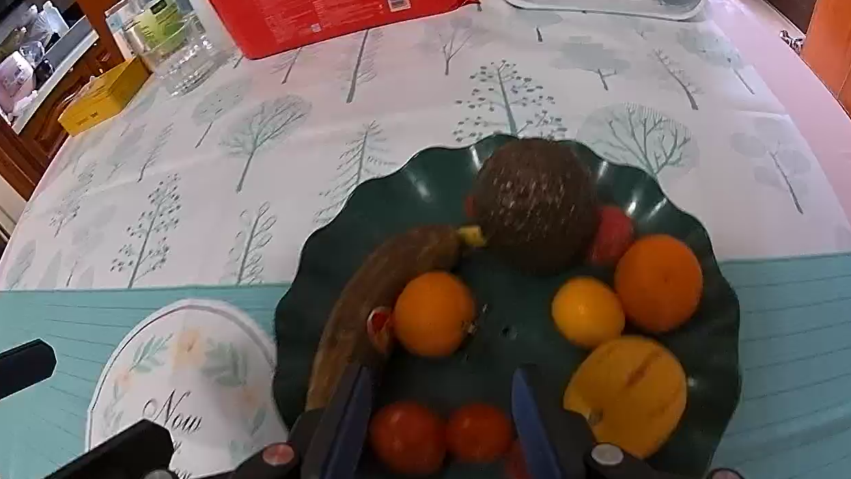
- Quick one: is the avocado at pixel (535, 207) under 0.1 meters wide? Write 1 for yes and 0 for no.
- 1
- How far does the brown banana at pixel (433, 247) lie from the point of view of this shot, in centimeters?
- About 21.6 centimeters.
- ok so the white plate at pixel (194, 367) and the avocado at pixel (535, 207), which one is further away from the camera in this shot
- The white plate.
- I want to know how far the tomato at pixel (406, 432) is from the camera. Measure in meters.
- About 0.169 meters.
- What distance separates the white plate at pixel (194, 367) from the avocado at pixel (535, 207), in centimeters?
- About 23.3 centimeters.
